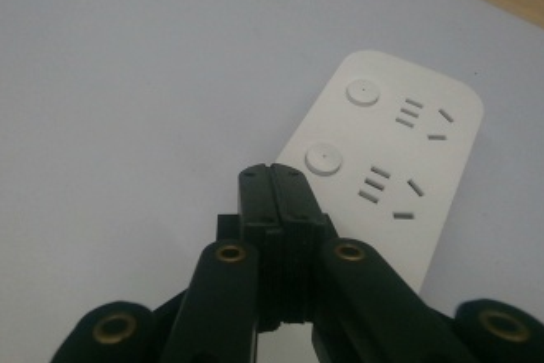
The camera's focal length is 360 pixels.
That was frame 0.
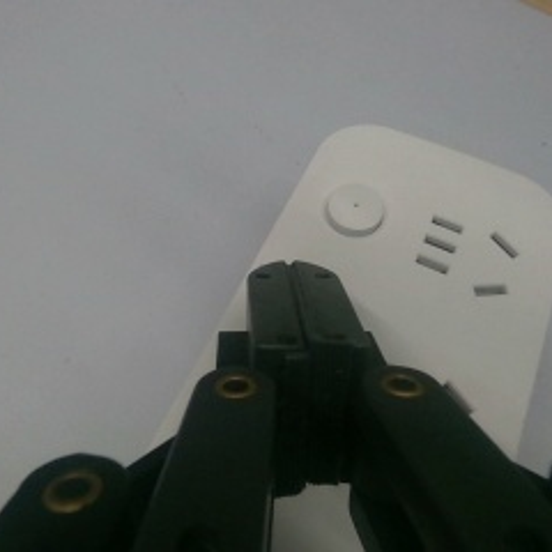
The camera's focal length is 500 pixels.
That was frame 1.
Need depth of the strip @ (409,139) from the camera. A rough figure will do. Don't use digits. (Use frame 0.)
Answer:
Six inches.
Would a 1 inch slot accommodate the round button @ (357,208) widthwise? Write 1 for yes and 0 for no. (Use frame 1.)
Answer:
1
